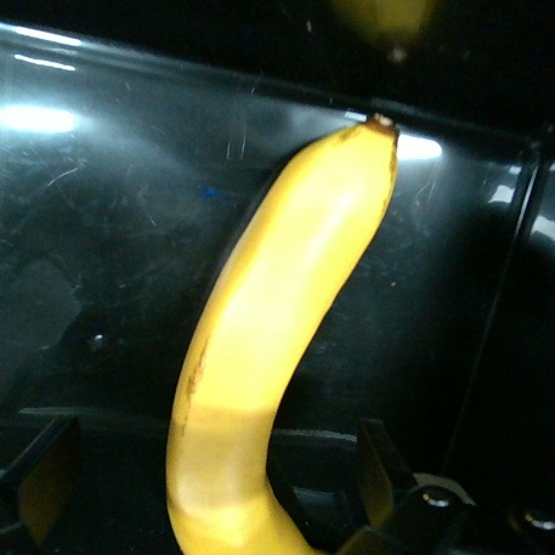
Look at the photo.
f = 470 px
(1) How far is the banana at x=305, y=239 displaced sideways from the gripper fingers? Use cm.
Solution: right: 2.8 centimetres
